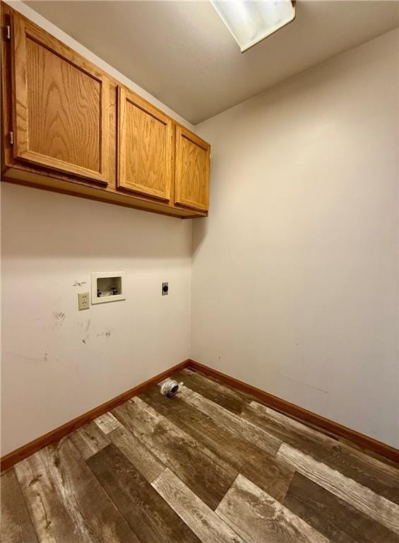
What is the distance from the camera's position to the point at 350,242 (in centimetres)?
145

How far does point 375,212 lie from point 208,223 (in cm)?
133

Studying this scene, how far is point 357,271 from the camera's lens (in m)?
1.44

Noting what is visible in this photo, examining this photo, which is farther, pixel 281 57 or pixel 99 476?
pixel 281 57

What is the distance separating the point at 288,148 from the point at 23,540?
267 centimetres

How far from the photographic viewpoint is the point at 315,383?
1625mm

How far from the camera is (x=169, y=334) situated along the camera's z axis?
7.25ft

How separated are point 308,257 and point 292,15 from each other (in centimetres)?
138

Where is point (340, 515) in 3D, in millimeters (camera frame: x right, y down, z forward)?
(682, 1180, 1041)

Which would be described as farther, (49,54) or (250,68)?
(250,68)

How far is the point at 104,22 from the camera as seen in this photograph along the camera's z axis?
1.26 meters

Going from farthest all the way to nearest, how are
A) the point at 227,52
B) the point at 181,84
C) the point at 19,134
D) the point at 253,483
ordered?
1. the point at 181,84
2. the point at 227,52
3. the point at 253,483
4. the point at 19,134

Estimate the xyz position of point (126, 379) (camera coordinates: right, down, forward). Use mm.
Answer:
(-626, 918, 1829)

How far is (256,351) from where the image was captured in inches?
75.8

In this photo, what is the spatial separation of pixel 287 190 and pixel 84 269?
5.39ft

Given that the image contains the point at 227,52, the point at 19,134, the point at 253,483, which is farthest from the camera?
the point at 227,52

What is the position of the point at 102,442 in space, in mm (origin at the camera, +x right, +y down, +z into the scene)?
(-631, 1116, 1398)

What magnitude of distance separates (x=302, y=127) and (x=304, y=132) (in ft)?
0.14

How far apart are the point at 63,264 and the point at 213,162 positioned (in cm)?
162

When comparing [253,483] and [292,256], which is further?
[292,256]

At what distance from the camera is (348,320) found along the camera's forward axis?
148 centimetres

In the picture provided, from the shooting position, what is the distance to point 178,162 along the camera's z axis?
1.72 m

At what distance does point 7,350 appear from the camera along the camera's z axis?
1213 millimetres
